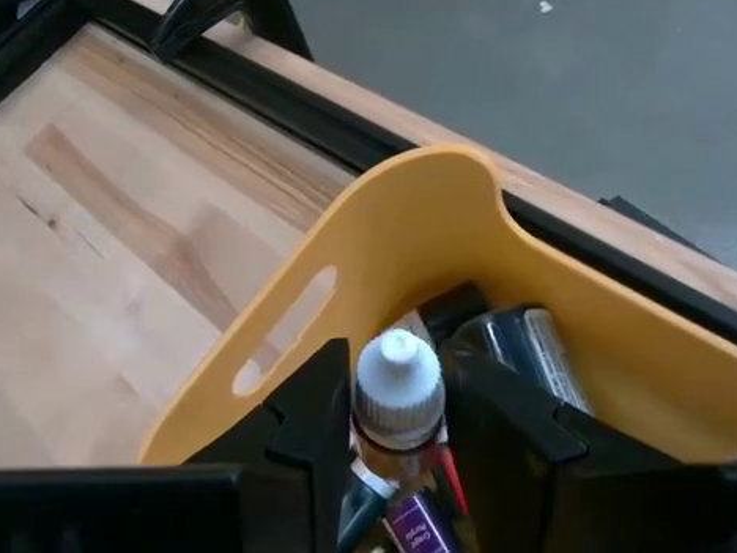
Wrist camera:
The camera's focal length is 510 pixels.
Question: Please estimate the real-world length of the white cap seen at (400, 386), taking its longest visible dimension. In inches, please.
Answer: It measures roughly 0.9 inches.

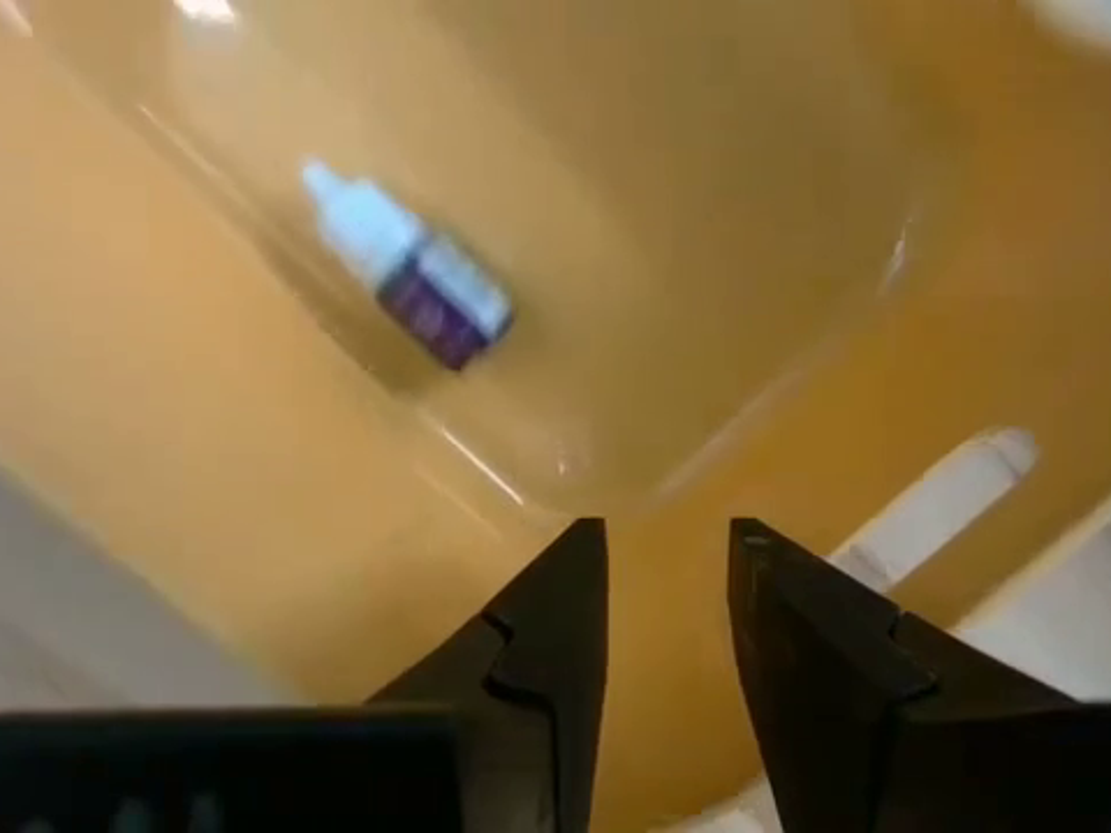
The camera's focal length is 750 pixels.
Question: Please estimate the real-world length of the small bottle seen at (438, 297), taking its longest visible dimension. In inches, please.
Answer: It measures roughly 2.1 inches.

